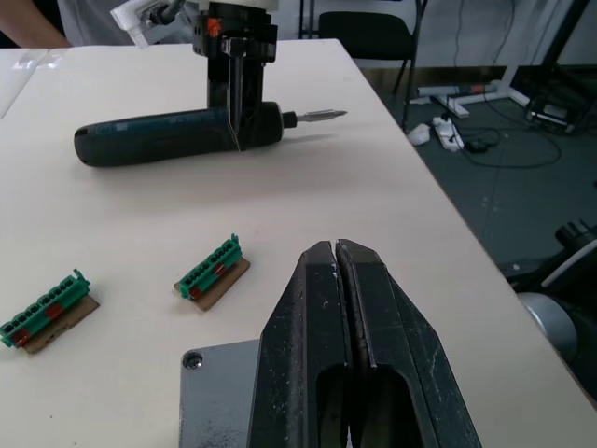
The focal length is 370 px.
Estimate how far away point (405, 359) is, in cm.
5.8
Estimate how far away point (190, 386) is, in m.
0.128
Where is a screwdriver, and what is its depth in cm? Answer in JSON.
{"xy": [147, 139], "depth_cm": 28.5}
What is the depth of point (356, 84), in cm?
40.9
